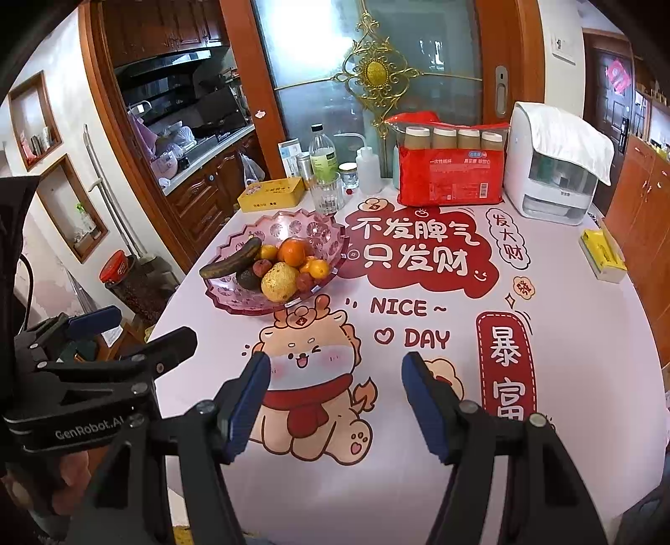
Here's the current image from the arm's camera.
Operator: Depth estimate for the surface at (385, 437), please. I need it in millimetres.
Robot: 283mm
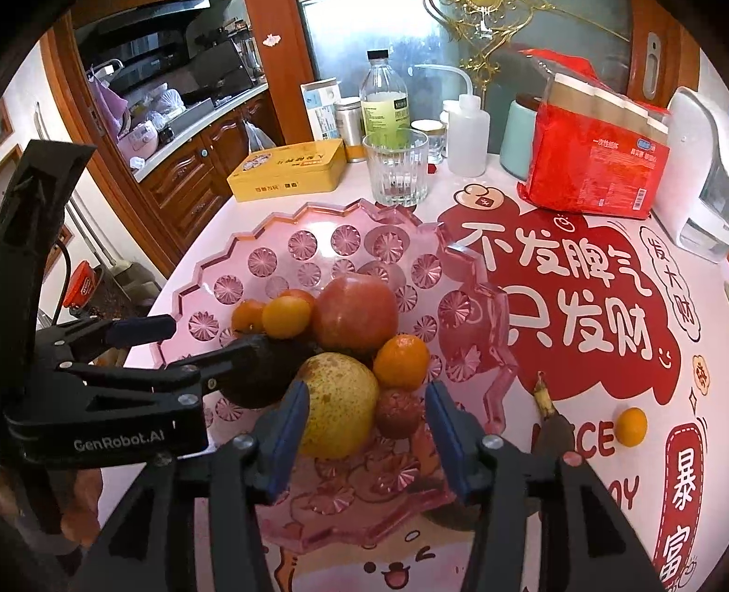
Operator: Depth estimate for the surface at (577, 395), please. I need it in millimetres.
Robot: 186mm
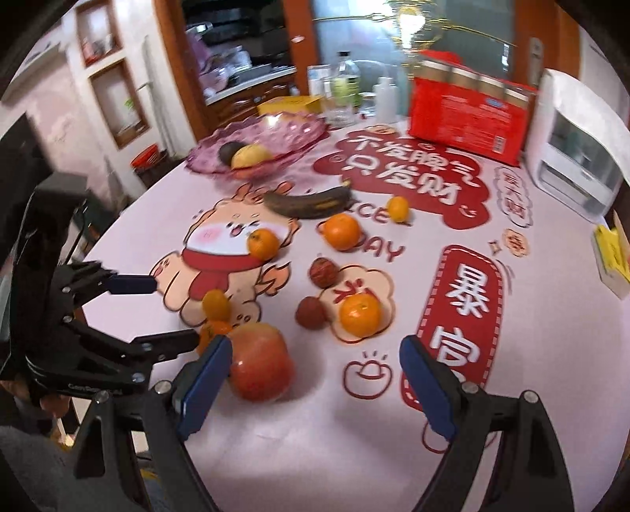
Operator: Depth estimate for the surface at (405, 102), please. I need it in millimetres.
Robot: 555mm
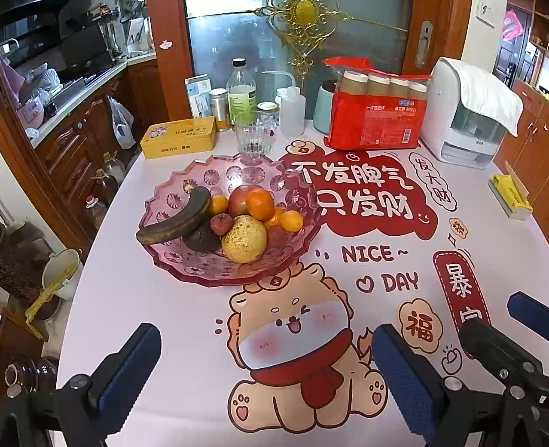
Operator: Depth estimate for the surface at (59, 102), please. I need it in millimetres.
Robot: 975mm
